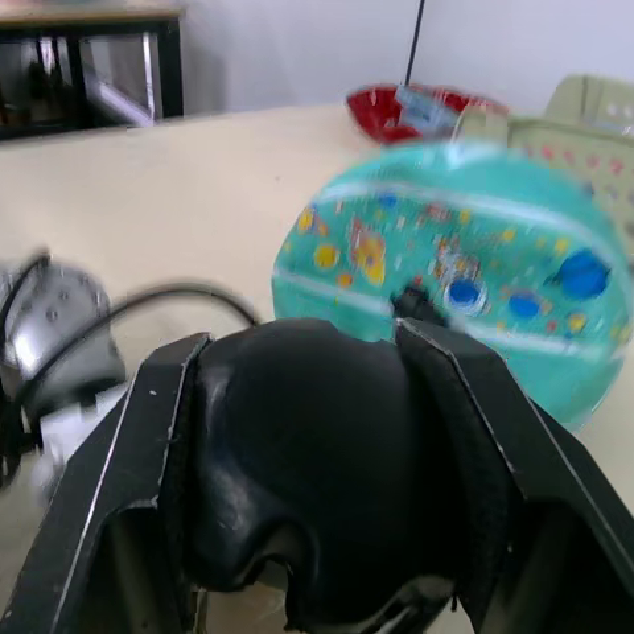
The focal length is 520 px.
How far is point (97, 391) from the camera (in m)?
0.227
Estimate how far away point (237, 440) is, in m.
0.067
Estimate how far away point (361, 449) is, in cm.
6.8
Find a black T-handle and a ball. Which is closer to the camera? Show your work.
Black T-handle: pixel (317, 462), depth ≈ 6.6 cm
Ball: pixel (465, 264), depth ≈ 23.7 cm
Depths: 6.6 < 23.7
Answer: black T-handle
